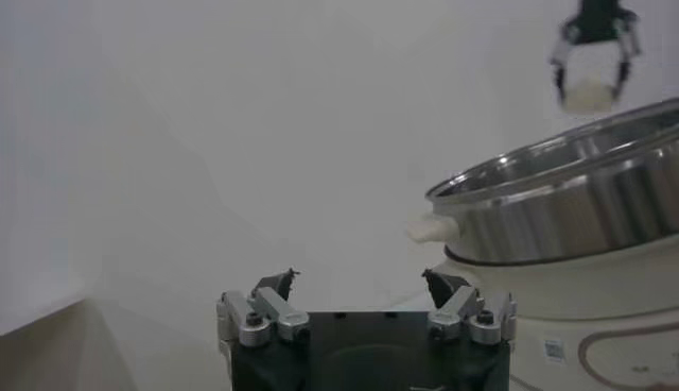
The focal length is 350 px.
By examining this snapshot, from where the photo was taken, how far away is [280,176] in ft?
2.16

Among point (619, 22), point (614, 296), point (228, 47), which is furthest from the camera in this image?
point (228, 47)

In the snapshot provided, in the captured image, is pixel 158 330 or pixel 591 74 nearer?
pixel 591 74

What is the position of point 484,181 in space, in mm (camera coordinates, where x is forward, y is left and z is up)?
(483, -196, 24)

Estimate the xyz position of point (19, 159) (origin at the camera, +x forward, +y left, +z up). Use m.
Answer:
(0.634, 0.594, 0.071)

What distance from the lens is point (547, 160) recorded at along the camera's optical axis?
47.4 centimetres

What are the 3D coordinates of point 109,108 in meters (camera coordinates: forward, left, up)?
(0.634, 0.428, 0.165)

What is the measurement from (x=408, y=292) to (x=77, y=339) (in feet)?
2.13

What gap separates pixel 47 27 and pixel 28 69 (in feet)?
0.27

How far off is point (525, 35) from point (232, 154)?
0.62 metres

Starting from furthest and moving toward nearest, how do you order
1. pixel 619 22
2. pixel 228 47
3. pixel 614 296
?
pixel 228 47 > pixel 619 22 > pixel 614 296

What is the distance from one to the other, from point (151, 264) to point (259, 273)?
206mm

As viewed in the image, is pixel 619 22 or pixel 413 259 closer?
pixel 619 22

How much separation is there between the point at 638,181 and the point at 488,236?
0.372 ft

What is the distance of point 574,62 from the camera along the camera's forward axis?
1.700 ft

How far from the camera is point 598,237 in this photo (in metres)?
0.26

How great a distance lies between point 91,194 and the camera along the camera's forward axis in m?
0.65

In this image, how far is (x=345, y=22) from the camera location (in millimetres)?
644

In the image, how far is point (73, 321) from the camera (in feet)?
2.18

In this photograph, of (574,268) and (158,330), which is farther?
(158,330)

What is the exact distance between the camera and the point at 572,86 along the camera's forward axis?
0.53 meters

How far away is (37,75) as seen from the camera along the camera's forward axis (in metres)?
0.62

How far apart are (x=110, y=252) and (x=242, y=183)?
28.3 centimetres
